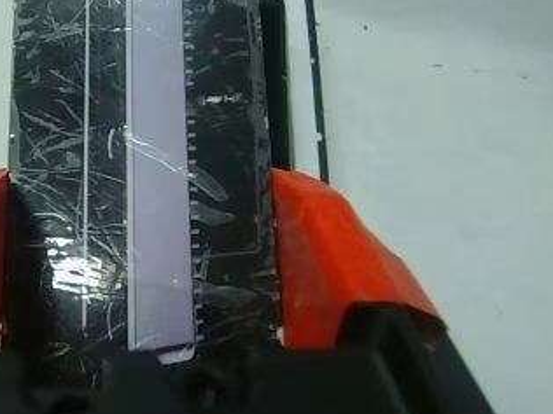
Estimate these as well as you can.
Operator: From where this photo was taken, how far away is pixel <121, 224>, in mm? No need to be exact. Answer in JSON.
Robot: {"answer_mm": 106}
Operator: How far is pixel <515, 285> from me, looking through this camera, in mm? No need to be exact. Answer in JSON.
Robot: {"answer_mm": 181}
Operator: Where along the depth axis is pixel <468, 294>, counting from the camera, in mm? No need to be exact. Answer in JSON.
Robot: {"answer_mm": 172}
Operator: Please tell me whether pixel <273, 331> or pixel <324, 18> is farther from the camera. Answer in JSON.
Robot: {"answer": "pixel <324, 18>"}
Operator: checking depth order, pixel <79, 261> or pixel <284, 91> nearer the camera? Answer in JSON.
Robot: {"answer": "pixel <79, 261>"}
